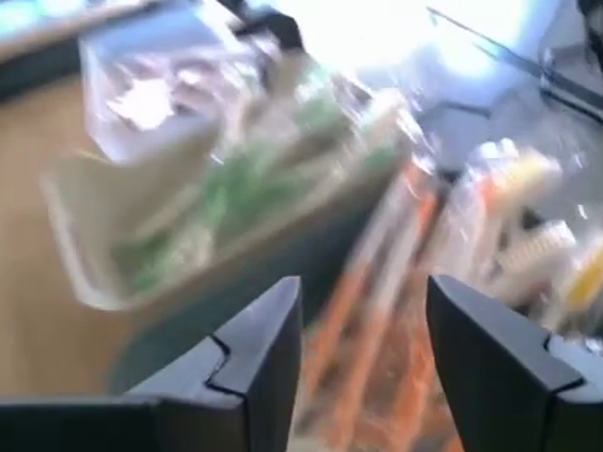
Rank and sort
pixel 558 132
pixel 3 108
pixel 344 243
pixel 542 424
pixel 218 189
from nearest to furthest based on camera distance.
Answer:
pixel 542 424
pixel 344 243
pixel 218 189
pixel 3 108
pixel 558 132

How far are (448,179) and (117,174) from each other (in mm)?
214

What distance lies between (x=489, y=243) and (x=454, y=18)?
2.250m

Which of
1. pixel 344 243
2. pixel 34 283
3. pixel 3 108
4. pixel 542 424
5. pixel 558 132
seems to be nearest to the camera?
pixel 542 424

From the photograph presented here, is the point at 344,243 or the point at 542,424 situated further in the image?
the point at 344,243

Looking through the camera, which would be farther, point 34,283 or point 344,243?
point 34,283

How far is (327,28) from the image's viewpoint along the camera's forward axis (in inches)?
89.35

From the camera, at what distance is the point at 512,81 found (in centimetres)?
179.3

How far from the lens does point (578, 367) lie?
0.063 meters

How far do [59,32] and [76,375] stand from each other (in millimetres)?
464

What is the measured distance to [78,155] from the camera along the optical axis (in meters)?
0.304

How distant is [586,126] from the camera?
1.583m

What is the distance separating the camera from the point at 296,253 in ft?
0.759

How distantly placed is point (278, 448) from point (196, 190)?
0.775ft

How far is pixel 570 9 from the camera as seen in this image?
2.033 metres

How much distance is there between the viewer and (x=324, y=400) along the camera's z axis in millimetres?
202

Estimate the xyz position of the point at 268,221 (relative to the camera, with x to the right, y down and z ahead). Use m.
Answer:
(-0.019, -0.003, 0.293)

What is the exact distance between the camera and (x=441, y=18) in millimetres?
2169

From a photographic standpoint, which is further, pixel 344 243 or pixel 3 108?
pixel 3 108

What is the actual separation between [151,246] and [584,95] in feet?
6.045

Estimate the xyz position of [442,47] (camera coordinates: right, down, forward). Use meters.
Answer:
(0.615, -0.775, 2.005)

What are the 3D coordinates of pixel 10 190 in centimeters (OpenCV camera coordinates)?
(-25.0, -3.1, 42.0)

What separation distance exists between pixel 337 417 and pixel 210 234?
14.0 cm
